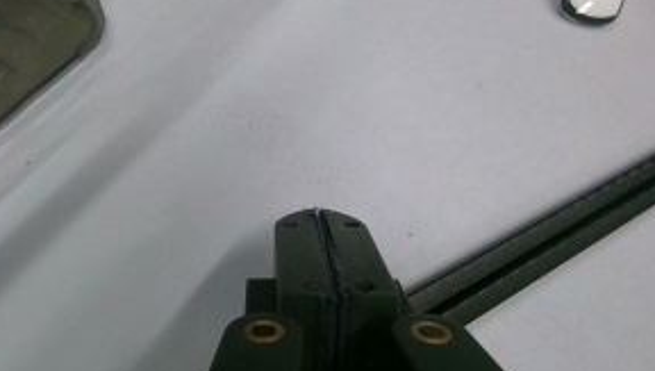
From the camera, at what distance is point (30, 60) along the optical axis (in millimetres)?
114

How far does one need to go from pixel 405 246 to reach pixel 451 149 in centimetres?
3.1

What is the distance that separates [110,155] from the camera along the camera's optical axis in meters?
0.118

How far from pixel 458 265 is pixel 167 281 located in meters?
0.069

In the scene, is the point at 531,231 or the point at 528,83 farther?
the point at 528,83

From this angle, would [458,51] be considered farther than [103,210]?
Yes

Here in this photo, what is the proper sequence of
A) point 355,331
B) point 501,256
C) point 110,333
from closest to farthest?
point 355,331 → point 110,333 → point 501,256

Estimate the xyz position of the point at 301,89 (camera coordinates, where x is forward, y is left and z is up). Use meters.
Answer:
(0.136, 0.007, 0.026)

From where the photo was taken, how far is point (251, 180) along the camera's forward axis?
0.122 metres

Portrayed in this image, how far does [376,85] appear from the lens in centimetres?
14.0

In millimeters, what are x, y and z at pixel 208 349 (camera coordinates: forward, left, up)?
(102, 26, -35)

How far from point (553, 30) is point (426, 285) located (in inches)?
3.66

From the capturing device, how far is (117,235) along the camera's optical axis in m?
0.110

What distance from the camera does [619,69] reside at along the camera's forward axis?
0.157 m

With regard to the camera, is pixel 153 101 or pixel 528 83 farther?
pixel 528 83

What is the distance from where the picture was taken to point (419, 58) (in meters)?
0.147

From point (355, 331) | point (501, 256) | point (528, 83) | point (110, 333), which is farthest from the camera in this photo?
point (528, 83)

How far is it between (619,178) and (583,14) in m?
0.053

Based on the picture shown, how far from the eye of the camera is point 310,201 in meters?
0.122

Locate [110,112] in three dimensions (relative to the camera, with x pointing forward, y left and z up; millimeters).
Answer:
(124, 56, 19)

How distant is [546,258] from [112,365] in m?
0.104

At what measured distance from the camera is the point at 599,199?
0.443 ft

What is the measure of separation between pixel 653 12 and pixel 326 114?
11.3 centimetres
